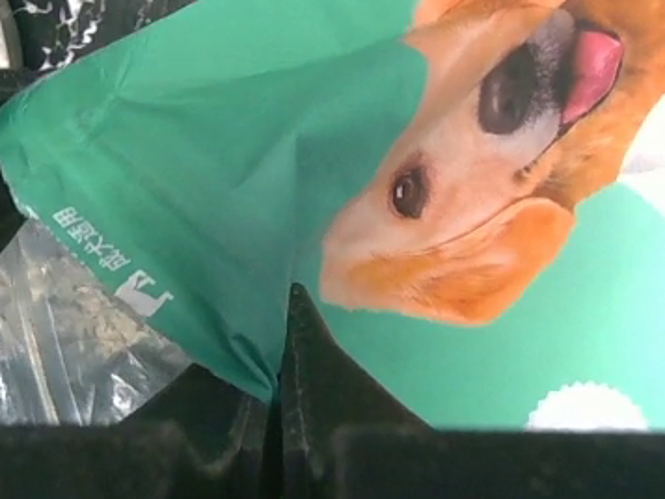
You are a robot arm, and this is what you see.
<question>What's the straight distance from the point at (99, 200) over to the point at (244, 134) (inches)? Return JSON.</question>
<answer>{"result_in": 1.0}</answer>
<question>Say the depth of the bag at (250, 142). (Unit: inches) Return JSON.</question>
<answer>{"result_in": 4.7}</answer>
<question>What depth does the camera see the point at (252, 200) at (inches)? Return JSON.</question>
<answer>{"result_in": 4.6}</answer>
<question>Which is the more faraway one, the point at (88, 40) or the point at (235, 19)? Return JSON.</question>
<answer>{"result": "point at (88, 40)"}</answer>
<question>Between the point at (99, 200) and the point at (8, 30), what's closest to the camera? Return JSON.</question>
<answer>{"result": "point at (99, 200)"}</answer>
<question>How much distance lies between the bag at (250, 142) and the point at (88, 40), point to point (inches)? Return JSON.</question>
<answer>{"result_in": 13.4}</answer>
